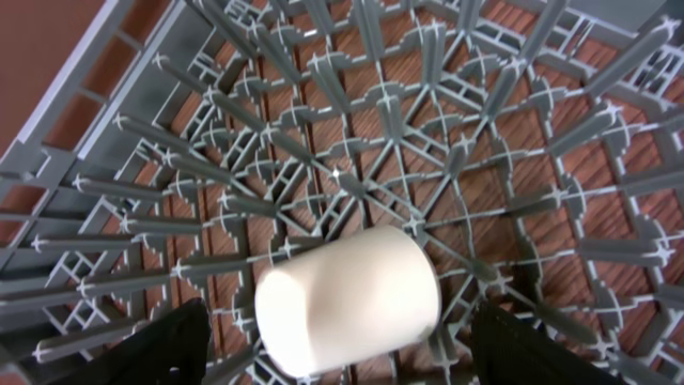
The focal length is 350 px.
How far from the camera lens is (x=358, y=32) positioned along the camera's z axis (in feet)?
0.982

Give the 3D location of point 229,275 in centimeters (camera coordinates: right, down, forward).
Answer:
(-9.6, 7.4, 30.4)

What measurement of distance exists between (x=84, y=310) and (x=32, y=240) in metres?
0.077

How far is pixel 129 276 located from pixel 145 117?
144mm

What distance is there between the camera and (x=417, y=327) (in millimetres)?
165

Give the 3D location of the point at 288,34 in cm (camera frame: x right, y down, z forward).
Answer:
(-4.5, -13.8, 30.5)

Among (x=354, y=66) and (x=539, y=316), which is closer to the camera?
(x=539, y=316)

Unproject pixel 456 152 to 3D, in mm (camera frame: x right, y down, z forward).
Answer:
(67, -22, 197)

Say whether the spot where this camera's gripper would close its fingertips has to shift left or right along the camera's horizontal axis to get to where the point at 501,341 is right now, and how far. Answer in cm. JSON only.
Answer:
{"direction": "right", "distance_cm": 3.7}

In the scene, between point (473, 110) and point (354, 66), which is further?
point (354, 66)

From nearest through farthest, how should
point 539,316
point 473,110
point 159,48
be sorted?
point 539,316
point 473,110
point 159,48

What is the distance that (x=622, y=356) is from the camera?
0.691ft

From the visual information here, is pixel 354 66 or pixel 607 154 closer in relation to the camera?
pixel 607 154

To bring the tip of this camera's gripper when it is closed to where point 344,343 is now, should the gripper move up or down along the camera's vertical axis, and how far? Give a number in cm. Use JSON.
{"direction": "down", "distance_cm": 3.8}

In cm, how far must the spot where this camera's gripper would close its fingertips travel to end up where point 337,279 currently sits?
7.6

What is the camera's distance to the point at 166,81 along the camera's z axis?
31.3cm

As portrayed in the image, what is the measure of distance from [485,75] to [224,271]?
0.250 m

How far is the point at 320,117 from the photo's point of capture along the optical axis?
297 mm

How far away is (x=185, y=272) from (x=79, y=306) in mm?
180

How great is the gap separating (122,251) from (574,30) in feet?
1.390

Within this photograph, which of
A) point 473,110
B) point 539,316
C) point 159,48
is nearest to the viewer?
point 539,316

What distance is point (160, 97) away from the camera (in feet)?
1.041

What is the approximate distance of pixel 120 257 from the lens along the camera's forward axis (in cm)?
32.6

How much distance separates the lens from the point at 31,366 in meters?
0.279

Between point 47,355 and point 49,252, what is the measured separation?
0.398ft

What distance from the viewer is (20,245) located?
291 millimetres

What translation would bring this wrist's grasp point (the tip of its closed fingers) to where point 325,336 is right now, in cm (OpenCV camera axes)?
(-0.6, 3.4, 7.0)
